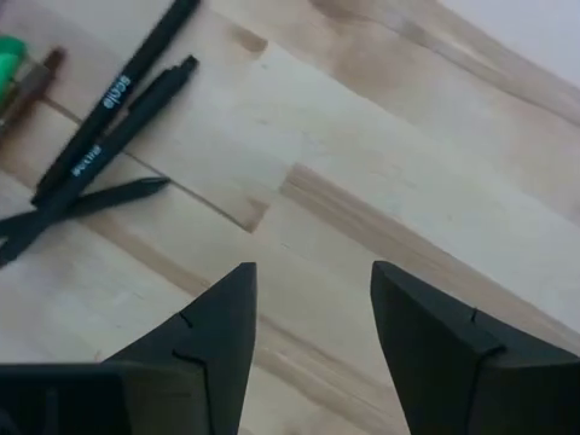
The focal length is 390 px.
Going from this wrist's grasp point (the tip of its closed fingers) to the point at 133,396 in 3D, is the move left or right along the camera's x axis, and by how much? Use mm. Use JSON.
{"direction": "left", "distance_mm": 24}

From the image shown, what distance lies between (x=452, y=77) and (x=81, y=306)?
225 mm

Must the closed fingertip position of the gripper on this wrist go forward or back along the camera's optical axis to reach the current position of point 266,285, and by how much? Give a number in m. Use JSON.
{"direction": "forward", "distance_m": 0.093}

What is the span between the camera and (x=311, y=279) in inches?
7.88

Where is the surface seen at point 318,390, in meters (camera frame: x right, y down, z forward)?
(0.014, 0.088, 0.201)

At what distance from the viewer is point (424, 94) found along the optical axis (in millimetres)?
195

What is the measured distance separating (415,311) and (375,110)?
13.9 cm

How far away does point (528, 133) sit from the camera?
0.630 ft

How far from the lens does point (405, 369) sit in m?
0.09

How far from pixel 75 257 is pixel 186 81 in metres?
0.11

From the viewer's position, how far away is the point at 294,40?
0.20m

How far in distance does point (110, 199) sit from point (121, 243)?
0.078 ft

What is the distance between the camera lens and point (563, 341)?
19.2 centimetres

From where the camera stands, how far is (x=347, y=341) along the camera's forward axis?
0.20 meters

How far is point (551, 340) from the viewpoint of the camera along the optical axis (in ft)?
0.63

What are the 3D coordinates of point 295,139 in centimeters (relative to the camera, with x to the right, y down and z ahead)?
(0.3, -3.9, 20.0)

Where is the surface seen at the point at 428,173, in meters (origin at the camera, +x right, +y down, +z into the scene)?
(0.068, -0.022, 0.196)

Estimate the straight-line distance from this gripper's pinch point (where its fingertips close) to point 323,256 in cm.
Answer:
9.1

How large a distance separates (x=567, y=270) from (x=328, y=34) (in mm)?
165

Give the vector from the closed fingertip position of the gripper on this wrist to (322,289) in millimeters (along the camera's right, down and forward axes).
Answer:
(7, 18, 91)

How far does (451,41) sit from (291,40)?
79 mm

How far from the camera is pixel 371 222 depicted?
0.20m
